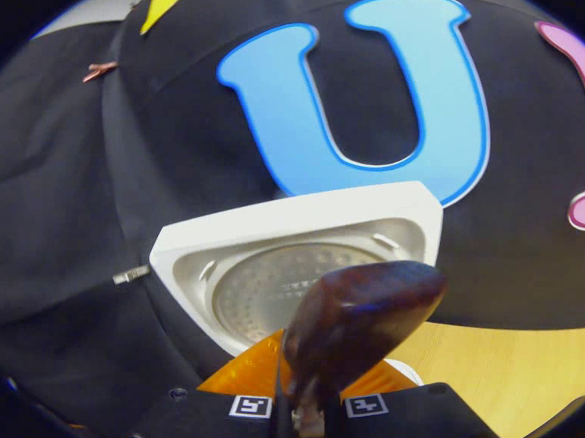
Along the camera's viewing axis, the spoon at x=358, y=319 is 5 cm out.
Along the camera's viewing axis, pixel x=295, y=135 is 27 cm out.
Along the camera's viewing axis, pixel x=206, y=128 is 30 cm out.
Along the camera's viewing axis, pixel x=458, y=356 is 32 cm out.
Along the camera's viewing axis, pixel x=262, y=79 is 24 cm out.
